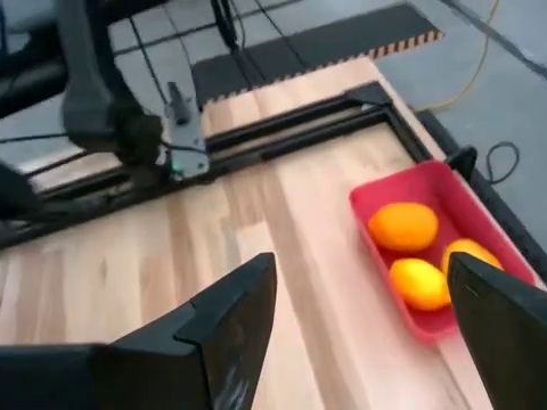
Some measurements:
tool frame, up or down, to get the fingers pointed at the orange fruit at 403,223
down
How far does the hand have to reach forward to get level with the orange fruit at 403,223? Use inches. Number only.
11.4
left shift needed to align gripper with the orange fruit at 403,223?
no
